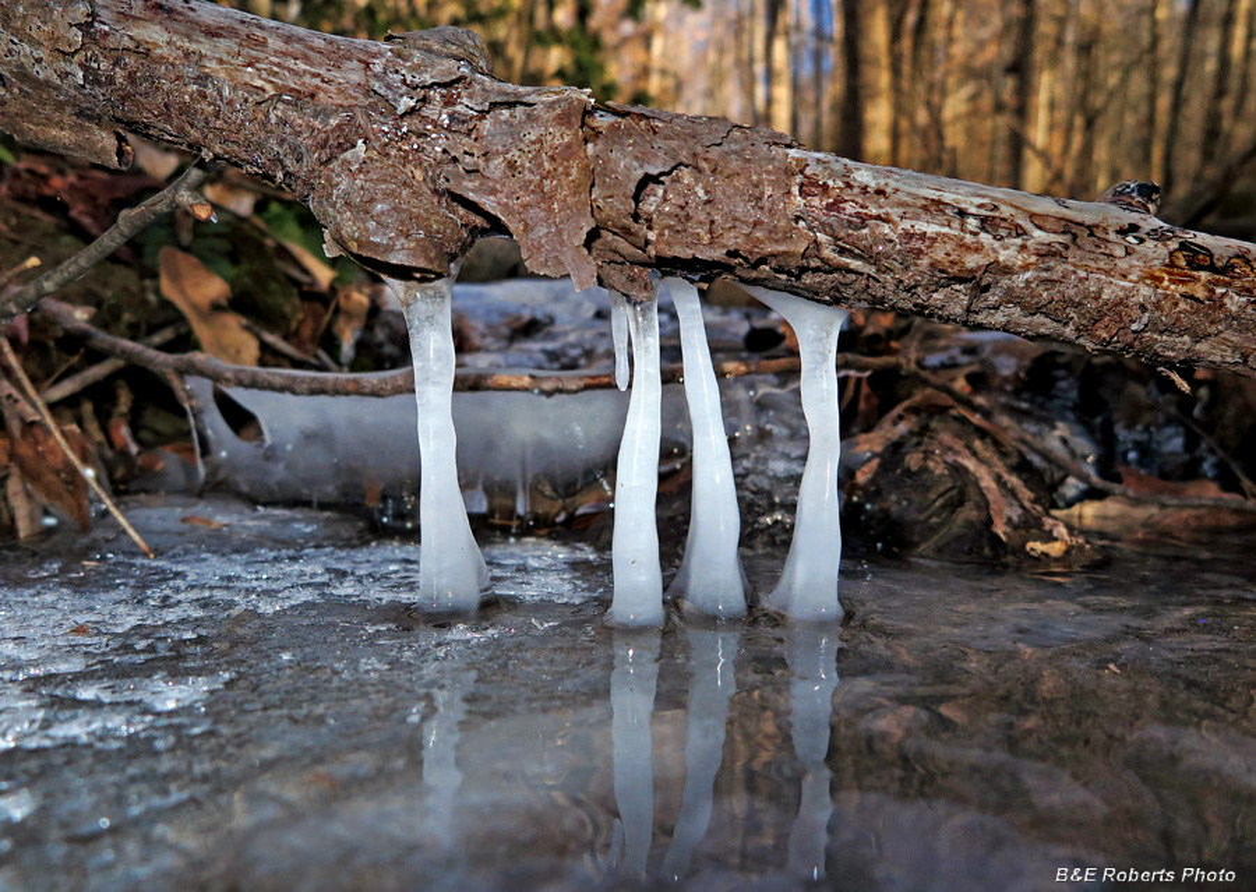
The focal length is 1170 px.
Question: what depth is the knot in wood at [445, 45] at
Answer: 42.6 cm

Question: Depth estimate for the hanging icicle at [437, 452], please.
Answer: 43.8 cm

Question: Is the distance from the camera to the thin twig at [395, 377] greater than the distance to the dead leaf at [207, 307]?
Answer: no

